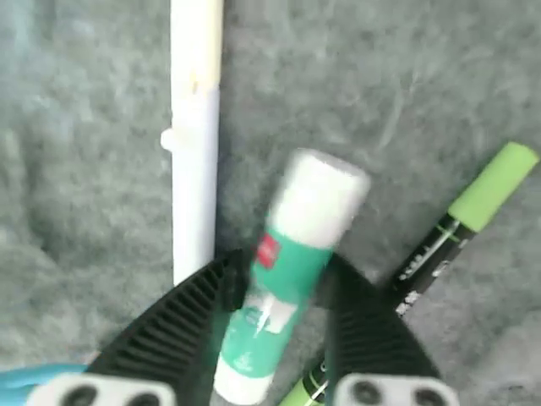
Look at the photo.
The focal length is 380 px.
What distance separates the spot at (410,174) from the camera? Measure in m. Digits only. 0.113
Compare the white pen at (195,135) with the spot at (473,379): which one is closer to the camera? white pen at (195,135)
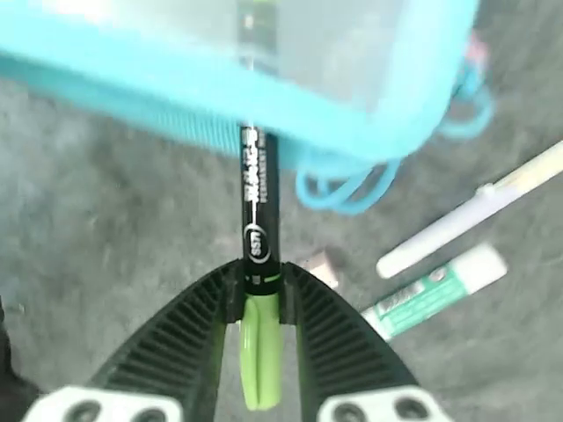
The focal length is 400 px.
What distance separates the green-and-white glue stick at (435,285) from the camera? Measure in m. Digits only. 0.214
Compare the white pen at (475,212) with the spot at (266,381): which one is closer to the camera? spot at (266,381)
